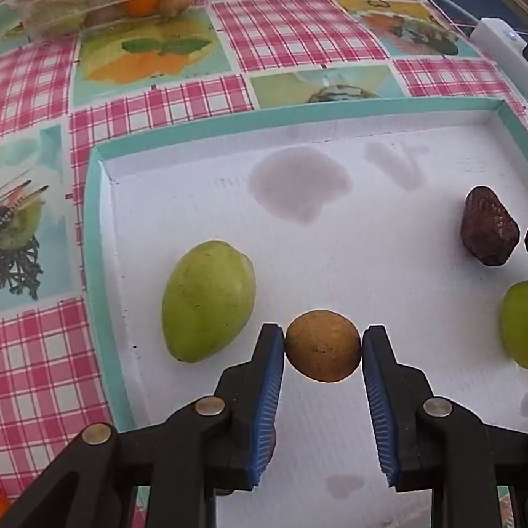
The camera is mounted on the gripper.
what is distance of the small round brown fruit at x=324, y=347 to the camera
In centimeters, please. 12.1cm
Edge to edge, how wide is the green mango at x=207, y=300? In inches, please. 1.5in
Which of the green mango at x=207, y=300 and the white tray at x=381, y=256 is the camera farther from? the white tray
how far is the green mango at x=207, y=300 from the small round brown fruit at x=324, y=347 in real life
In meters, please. 0.051m
